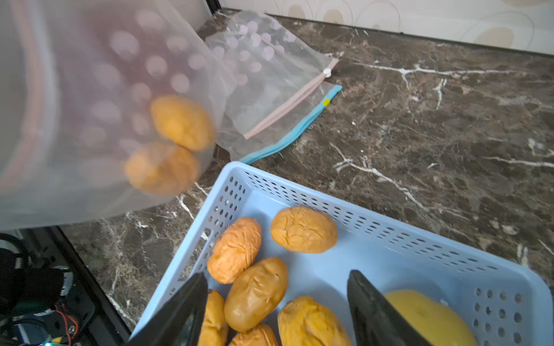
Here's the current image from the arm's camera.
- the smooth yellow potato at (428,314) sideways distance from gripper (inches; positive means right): 6.0
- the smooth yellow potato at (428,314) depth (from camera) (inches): 7.6
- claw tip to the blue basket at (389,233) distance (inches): 7.4
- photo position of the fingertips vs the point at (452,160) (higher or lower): lower
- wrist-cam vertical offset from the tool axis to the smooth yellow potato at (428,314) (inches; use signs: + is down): 4.6
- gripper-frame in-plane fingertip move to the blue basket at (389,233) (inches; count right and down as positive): [5.2, 2.9]
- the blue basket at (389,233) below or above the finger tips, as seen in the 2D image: above
